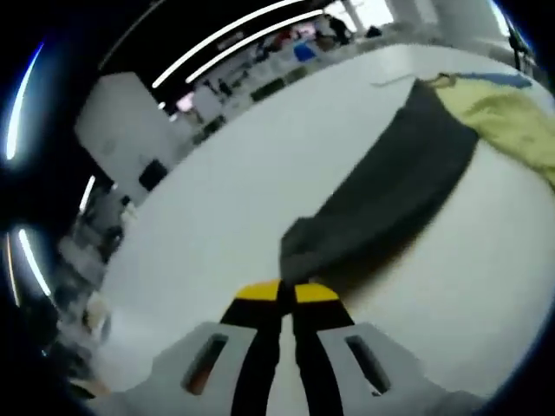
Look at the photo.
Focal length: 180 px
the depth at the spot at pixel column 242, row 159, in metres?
Around 0.418m

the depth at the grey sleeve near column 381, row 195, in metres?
Around 0.158m

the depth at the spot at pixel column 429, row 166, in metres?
Around 0.147m

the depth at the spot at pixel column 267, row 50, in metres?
Around 4.590m

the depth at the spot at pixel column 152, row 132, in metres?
Around 2.014m

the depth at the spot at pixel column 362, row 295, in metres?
Around 0.122m

